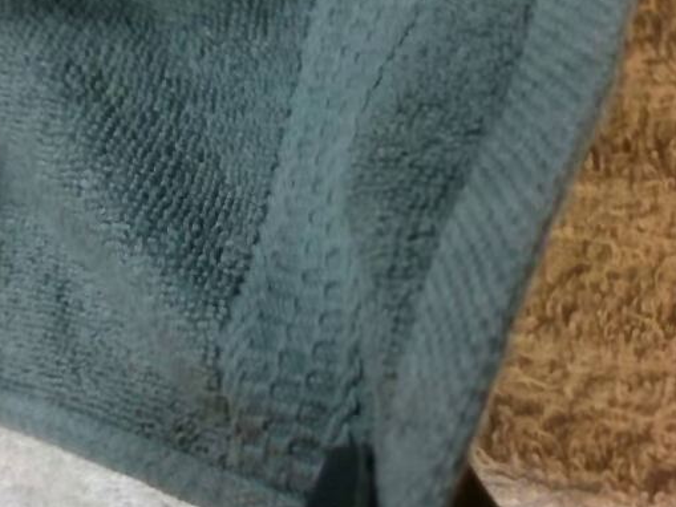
Operator: How far is point (81, 40) located from point (610, 434), in mm?
Robot: 137 millimetres
Operator: Check whether the distance from the camera to point (675, 393) is below 400 millimetres. (yes/no)
Robot: yes
Operator: Compare the depth of point (610, 434) and point (51, 455). Which is farther?
Robot: point (51, 455)
Operator: Depth of point (23, 461) from the viewer, in mm?
Robot: 207 millimetres
Operator: How much distance separates the camera from point (191, 215), in mm?
Robot: 149 millimetres
Operator: How far are point (51, 455) and point (191, 215) from each other, in mm?
Robot: 92 millimetres
